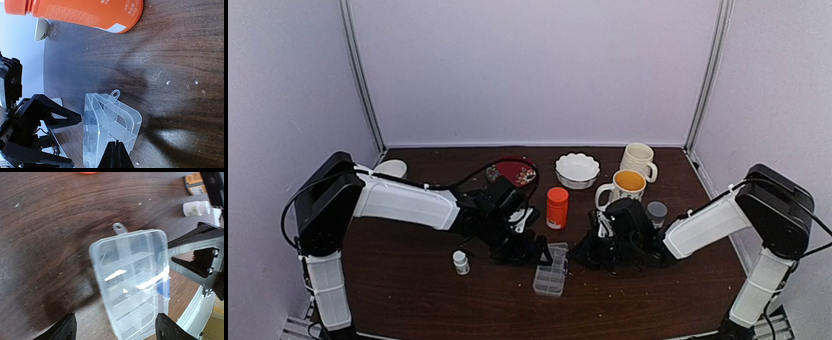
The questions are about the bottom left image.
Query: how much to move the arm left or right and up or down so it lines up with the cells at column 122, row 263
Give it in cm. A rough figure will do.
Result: right 0 centimetres; up 4 centimetres
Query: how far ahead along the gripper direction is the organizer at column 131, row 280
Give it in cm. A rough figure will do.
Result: ~3 centimetres
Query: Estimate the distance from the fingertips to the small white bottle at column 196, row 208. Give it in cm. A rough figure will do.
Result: ~22 centimetres
